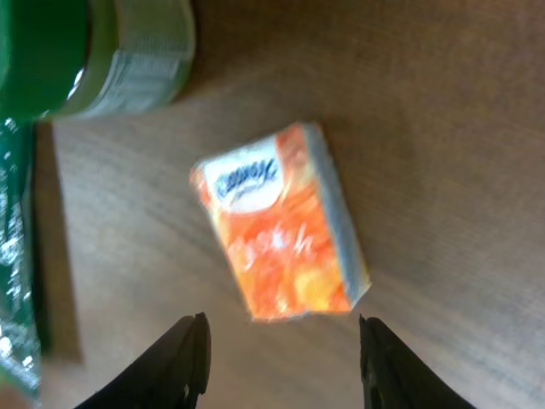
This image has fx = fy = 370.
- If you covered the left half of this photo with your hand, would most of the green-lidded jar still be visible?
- no
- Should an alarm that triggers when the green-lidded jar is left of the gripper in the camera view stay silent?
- no
